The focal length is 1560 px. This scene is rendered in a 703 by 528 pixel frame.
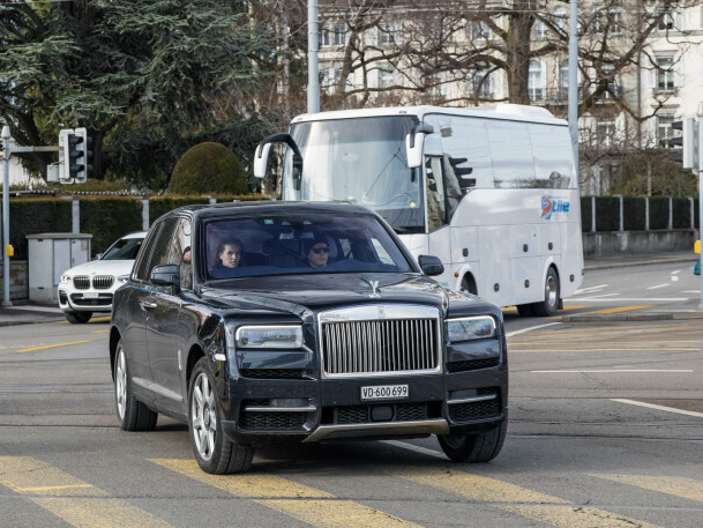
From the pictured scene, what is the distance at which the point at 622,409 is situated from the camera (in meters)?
13.5

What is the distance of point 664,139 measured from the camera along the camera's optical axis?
6740 centimetres

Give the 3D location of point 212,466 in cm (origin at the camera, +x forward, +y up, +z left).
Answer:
(997, -129, 89)

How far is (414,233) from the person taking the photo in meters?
23.3

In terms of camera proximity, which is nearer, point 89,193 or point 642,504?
point 642,504

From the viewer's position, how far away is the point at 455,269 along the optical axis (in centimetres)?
2393

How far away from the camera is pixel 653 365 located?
58.1 ft

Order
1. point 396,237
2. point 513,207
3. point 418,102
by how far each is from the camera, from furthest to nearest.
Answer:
point 418,102
point 513,207
point 396,237

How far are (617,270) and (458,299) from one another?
131 feet

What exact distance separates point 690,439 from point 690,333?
39.4ft

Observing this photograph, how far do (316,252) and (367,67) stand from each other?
1622 inches

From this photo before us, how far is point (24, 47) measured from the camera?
3858cm

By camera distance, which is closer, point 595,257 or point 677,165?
point 595,257

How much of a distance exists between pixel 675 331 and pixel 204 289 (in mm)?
14459

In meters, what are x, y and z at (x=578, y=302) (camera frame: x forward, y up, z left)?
(32.19, -0.78, -4.68)

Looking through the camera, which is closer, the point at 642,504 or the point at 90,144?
the point at 642,504

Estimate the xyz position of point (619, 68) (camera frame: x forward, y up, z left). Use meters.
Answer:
(47.95, 5.99, -8.22)

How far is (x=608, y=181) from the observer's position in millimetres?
74894

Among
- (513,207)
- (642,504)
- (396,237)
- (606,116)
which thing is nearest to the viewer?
(642,504)

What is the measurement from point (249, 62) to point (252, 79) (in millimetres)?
1082

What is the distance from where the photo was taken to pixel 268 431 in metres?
9.58

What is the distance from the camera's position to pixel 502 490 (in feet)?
30.6

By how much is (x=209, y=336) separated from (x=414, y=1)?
40151 mm
